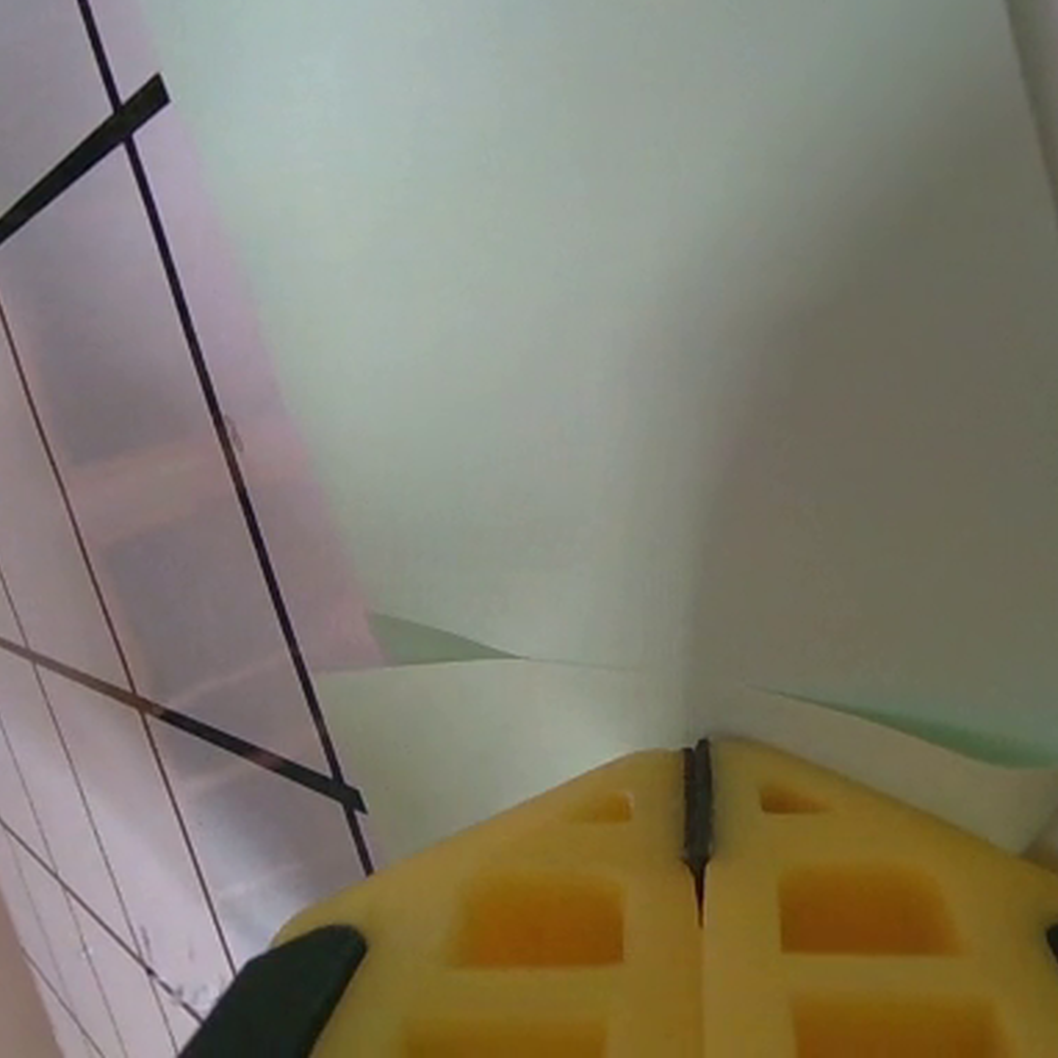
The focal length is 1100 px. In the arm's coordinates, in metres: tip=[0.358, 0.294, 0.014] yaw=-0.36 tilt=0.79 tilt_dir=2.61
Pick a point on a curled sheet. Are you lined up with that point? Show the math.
Curled sheet: at (588, 59)
Where the gripper would land if lowered straight down: (726, 791)
Error right in the image ≈ -0.011 m
Error up in the image ≈ 0.061 m
Image right, in the arm's axes = (cos(yaw), sin(yaw)) = (cos(-0.36), sin(-0.36)) = (0.936, -0.352)
Image up, in the arm's axes = (-sin(yaw), cos(yaw)) = (0.352, 0.936)
Move = error right × image right + error up × image up = -0.011 × (0.936, -0.352) + 0.061 × (0.352, 0.936) = (0.011, 0.061) m
New position = tip + move = (0.358, 0.294) + (0.011, 0.061) = (0.369, 0.355) m
Length of the move = √(0.011² + 0.061²) = 0.062 m
Lined up (within 0.02 m)? 0.062 ≥ 0.02, so no
